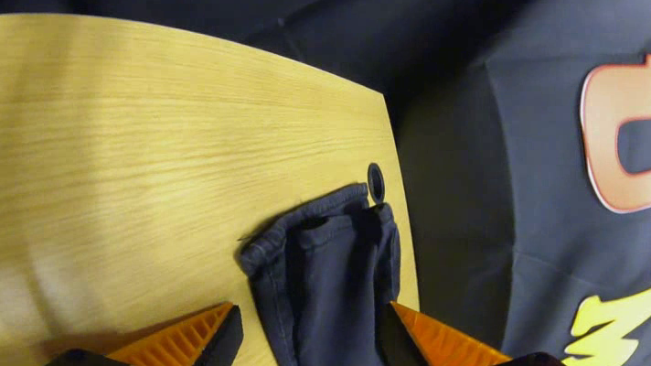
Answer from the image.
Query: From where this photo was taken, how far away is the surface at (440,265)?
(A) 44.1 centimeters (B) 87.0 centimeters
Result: (A) 44.1 centimeters
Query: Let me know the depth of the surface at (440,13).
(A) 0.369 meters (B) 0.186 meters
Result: (A) 0.369 meters
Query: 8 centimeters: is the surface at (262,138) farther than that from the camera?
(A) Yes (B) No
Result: (A) Yes
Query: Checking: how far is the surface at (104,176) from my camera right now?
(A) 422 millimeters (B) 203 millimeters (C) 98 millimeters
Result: (C) 98 millimeters
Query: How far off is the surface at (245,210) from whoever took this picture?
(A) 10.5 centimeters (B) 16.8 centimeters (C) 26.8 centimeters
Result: (B) 16.8 centimeters
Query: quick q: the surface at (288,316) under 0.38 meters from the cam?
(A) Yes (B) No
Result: (A) Yes
